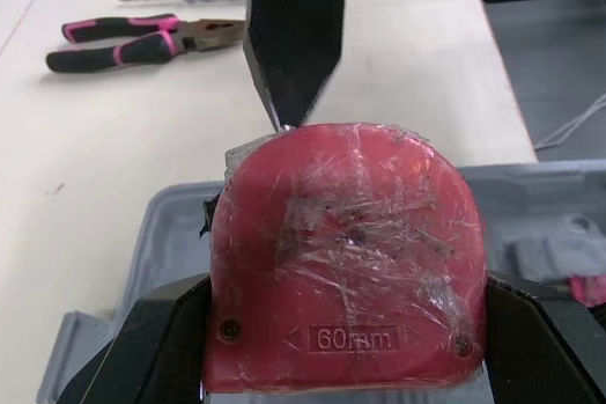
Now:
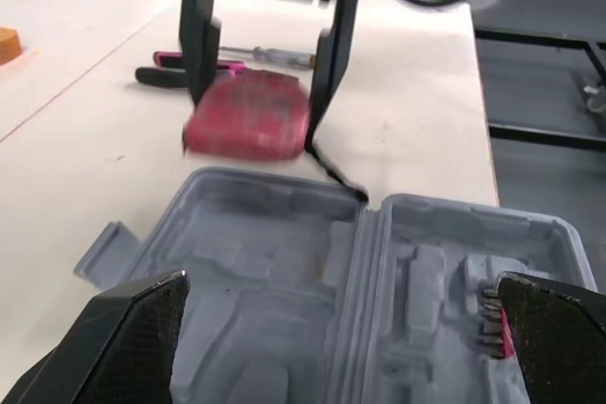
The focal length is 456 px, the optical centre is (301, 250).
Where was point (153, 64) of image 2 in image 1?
[64, 41]
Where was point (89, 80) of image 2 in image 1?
out of view
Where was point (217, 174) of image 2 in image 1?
[181, 194]
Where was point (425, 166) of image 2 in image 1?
[430, 110]
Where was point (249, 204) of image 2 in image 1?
hidden
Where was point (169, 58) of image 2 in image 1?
[82, 29]
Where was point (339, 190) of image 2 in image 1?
hidden
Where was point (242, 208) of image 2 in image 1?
hidden
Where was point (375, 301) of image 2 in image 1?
hidden
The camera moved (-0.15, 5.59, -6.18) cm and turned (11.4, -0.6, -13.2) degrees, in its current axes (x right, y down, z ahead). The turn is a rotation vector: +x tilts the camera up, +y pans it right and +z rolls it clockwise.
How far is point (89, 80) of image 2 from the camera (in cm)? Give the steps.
Match in image 1: out of view, so can't triangulate
Depth by eye ≈ 44.1 cm
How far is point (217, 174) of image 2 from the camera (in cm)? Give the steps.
Match in image 1: (181, 194)
Lens distortion: small
With the camera's turn undone = (181, 194) rotated by (-11.4, 0.6, 13.2) degrees = (193, 259)
Disparity in y = 259 − 174 = 85 px
Pixels from centre = 259 − 250 = 9 px
Depth = (focal length × move down − pixels from centre × move ahead) ÷ disparity = (456 × 5.59 − 9 × (-6.18)) ÷ 85 = (2549.04 − (-55.62)) ÷ 85 = 2604.66 ÷ 85 = 30.6 cm
